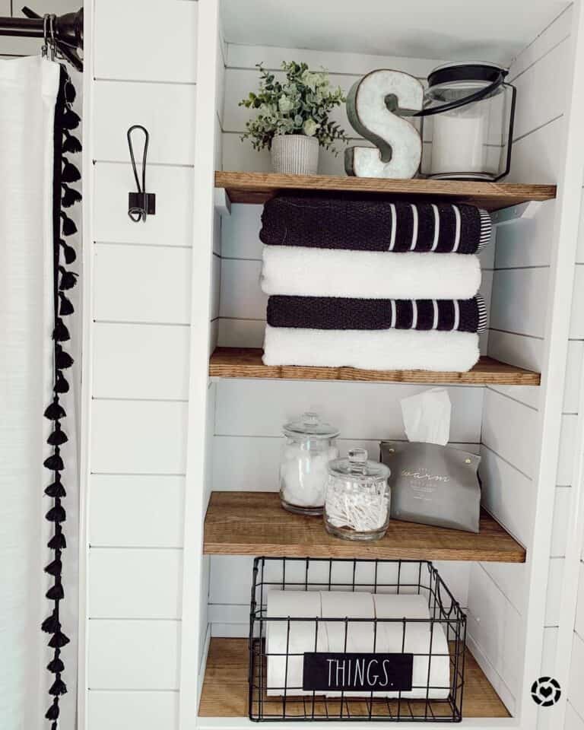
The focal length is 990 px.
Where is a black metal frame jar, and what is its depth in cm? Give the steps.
Location: (468, 122)
Opposite edges: (464, 178), (473, 62)
Apparent span = √((473 − 464)² + (178 − 62)²) = 116 px
Physical span ≈ 18.7 cm
Distance from the camera = focal length × physical span ÷ apparent span = 990 × 18.7 ÷ 116 = 159.6 cm
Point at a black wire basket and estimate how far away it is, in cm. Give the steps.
Location: (315, 627)
Opposite edges: (250, 638), (463, 653)
Apparent span = √((463 − 250)² + (653 − 638)²) = 214 px
Physical span ≈ 35.7 cm
Distance from the camera = focal length × physical span ÷ apparent span = 990 × 35.7 ÷ 214 = 165.2 cm
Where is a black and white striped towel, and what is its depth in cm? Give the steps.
Location: (373, 225)
Opposite edges: (261, 220), (490, 230)
Apparent span = √((490 − 261)² + (230 − 220)²) = 229 px
Physical span ≈ 35.2 cm
Distance from the camera = focal length × physical span ÷ apparent span = 990 × 35.2 ÷ 229 = 152.2 cm
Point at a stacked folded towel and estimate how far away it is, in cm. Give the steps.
Location: (372, 282)
Opposite edges: (262, 275), (477, 291)
Apparent span = √((477 − 262)² + (291 − 275)²) = 216 px
Physical span ≈ 33.4 cm
Distance from the camera = focal length × physical span ÷ apparent span = 990 × 33.4 ÷ 216 = 153.1 cm
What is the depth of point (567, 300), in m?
1.52
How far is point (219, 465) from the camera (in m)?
1.80
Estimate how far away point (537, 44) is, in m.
1.61
